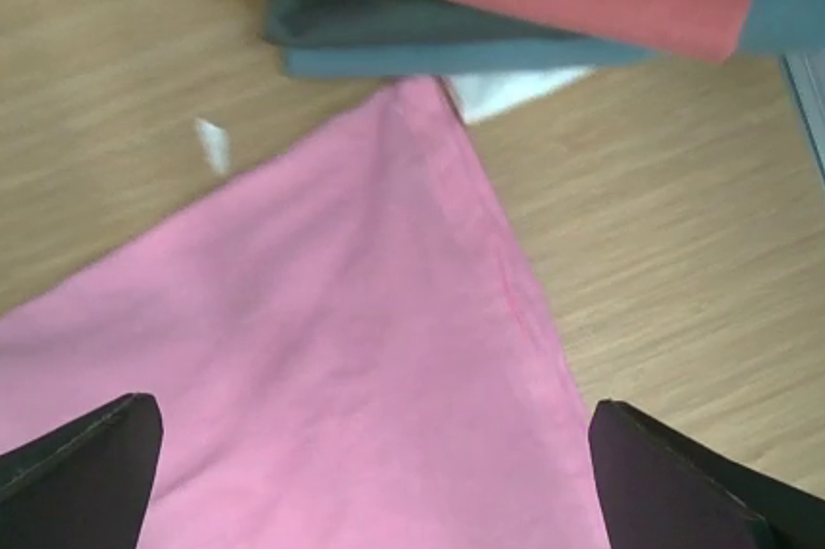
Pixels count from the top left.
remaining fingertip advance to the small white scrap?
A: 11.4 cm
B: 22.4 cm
B
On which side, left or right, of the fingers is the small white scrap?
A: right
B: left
B
